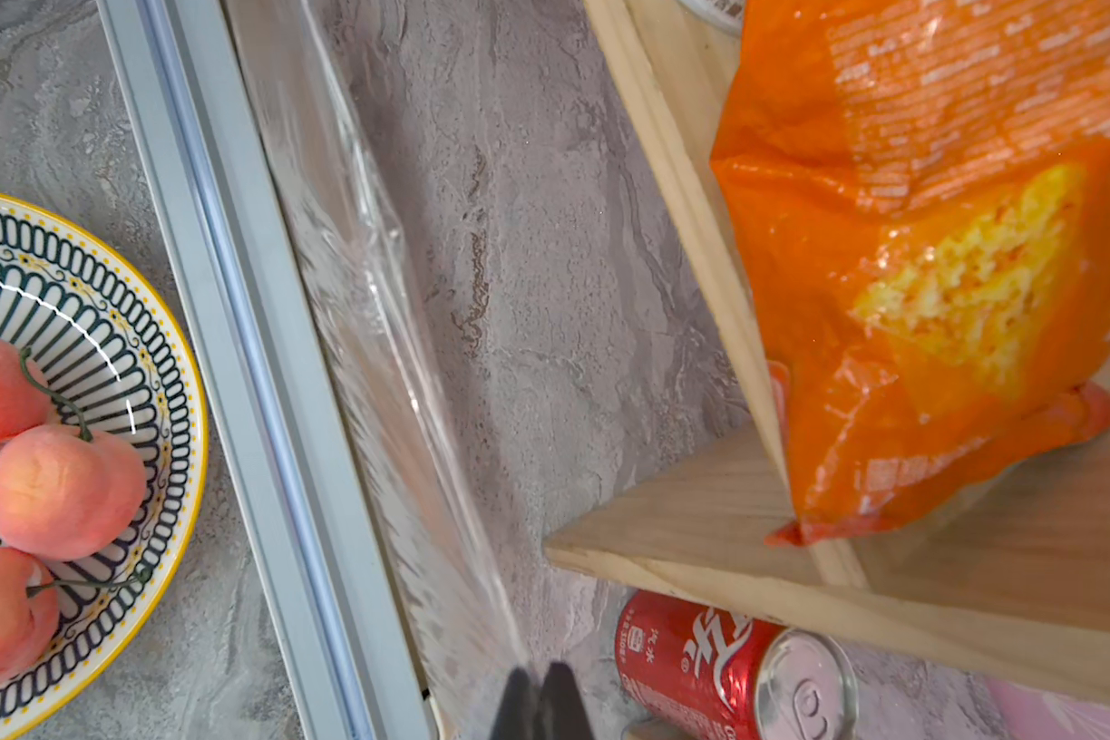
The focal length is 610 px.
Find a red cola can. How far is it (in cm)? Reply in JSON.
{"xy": [752, 683], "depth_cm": 24.8}
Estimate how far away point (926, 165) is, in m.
0.115
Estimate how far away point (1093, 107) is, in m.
0.108
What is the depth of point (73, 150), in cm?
29.4
